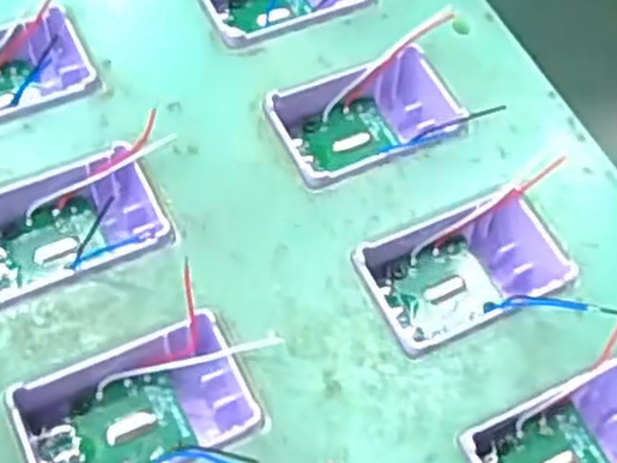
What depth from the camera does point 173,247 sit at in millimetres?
129

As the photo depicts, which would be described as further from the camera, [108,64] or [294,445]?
[108,64]

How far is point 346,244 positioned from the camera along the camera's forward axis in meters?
0.134

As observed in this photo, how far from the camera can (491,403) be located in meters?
0.124

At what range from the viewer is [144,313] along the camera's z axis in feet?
0.405

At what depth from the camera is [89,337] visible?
0.395 feet

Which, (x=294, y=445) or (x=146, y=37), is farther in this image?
(x=146, y=37)

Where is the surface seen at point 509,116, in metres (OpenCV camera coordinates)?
(0.035, -0.020, 0.150)

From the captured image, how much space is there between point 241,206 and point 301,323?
0.072ft

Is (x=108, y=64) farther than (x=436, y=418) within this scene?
Yes

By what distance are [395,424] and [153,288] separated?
4.1 centimetres

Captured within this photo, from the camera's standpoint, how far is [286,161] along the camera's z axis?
0.460 feet

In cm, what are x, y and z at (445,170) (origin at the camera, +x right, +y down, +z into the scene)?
(2.3, -1.0, 14.3)

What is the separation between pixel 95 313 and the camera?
12.3 centimetres

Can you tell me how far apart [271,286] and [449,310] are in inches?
1.23

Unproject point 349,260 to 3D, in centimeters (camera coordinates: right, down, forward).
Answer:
(0.6, 0.5, 13.3)

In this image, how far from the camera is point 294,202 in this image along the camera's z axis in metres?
0.136

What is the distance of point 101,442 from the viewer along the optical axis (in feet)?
0.400

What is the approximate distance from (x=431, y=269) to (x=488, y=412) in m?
0.028

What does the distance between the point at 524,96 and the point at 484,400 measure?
2.27 inches
